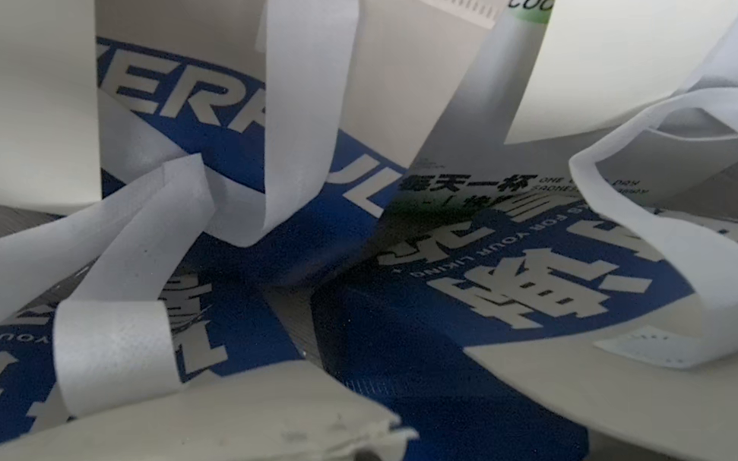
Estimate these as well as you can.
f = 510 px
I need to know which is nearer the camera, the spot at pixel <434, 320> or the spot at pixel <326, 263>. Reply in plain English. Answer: Of the spot at pixel <434, 320> and the spot at pixel <326, 263>, nearest the camera position is the spot at pixel <434, 320>.
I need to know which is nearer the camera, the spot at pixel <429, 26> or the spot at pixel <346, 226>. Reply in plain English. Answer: Of the spot at pixel <429, 26> and the spot at pixel <346, 226>, nearest the camera position is the spot at pixel <429, 26>.
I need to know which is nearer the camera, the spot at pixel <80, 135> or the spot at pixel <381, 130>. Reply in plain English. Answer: Of the spot at pixel <80, 135> and the spot at pixel <381, 130>, nearest the camera position is the spot at pixel <80, 135>.
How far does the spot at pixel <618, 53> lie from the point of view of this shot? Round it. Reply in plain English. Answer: In camera coordinates, the spot at pixel <618, 53> has a depth of 19 centimeters.
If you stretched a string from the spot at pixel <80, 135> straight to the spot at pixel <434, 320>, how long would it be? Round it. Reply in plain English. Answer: The 3D distance between the spot at pixel <80, 135> and the spot at pixel <434, 320> comes to 14 centimeters.
